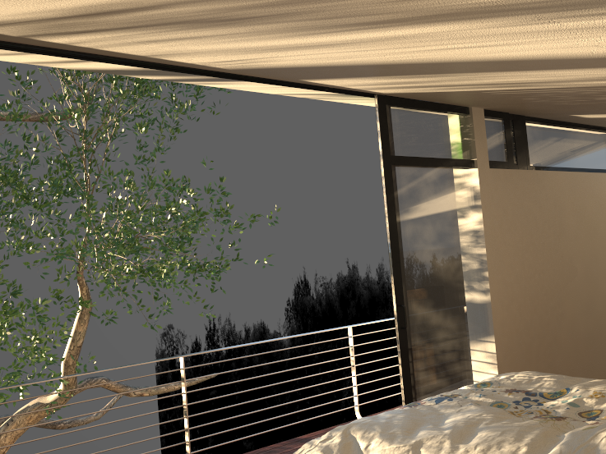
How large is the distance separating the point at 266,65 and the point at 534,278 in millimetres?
3385

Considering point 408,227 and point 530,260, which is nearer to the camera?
point 408,227

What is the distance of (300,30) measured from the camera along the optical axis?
116 inches

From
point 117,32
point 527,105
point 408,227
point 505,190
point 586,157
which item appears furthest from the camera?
point 586,157

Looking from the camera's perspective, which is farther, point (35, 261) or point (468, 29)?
point (35, 261)

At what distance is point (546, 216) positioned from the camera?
20.9 feet

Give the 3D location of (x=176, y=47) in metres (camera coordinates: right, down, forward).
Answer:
(-0.59, -0.85, 3.41)

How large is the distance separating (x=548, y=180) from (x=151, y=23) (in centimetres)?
456

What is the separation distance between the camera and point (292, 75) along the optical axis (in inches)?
167

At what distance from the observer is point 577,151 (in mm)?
7043

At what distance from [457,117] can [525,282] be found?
1.52m

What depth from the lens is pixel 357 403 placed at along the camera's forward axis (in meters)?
6.15

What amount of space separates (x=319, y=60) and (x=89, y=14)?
128 cm

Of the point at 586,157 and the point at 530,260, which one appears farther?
the point at 586,157

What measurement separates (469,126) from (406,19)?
3265 mm

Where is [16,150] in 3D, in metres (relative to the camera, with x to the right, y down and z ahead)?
(-2.87, -0.77, 7.38)

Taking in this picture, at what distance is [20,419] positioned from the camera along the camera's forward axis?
10610mm

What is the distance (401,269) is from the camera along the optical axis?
5085mm

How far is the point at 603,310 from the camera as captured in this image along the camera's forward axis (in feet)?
22.6

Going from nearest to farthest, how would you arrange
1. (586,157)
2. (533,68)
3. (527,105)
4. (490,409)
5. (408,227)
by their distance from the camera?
(490,409) → (533,68) → (408,227) → (527,105) → (586,157)

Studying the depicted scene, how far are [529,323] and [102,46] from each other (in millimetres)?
4175

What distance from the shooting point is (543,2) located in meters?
2.34

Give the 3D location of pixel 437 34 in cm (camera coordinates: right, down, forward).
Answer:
(55, -78, 292)
